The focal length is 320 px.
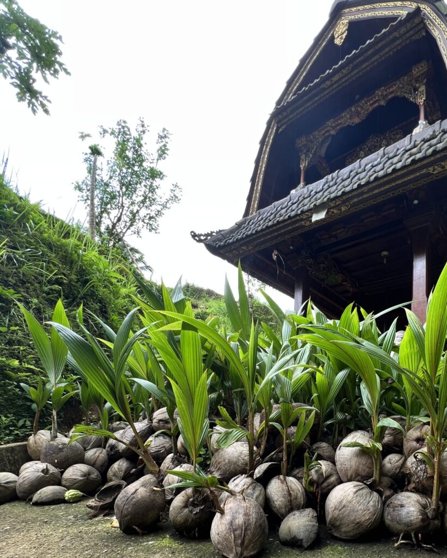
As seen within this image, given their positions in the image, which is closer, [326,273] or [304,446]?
[304,446]

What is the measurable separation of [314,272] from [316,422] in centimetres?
336

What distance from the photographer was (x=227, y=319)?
824cm

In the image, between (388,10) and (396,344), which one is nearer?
(396,344)

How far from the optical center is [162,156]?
10383mm

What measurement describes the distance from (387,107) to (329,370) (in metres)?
4.23

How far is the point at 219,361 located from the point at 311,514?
2.17ft

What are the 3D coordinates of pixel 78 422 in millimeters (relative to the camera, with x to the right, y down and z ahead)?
(-1058, 1042, 2355)

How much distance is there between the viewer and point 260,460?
1.07 meters

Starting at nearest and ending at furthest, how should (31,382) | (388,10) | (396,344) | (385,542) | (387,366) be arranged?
1. (385,542)
2. (387,366)
3. (396,344)
4. (31,382)
5. (388,10)

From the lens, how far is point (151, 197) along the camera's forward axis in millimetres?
10414

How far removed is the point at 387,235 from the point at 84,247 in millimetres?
3747

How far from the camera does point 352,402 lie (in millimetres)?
1191

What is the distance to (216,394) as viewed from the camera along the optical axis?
4.72 feet

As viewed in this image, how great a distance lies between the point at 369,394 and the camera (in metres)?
1.03

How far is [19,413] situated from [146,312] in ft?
4.64

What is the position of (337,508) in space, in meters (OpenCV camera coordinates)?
(0.32, 0.64, 0.90)

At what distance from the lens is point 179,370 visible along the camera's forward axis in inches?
39.5

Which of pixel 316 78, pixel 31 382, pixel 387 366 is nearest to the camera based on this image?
pixel 387 366

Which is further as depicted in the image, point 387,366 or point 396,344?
point 396,344

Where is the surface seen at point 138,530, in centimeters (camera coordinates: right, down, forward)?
(-26, 76, 98)

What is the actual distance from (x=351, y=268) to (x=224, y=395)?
4.06 metres

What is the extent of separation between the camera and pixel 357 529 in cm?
86
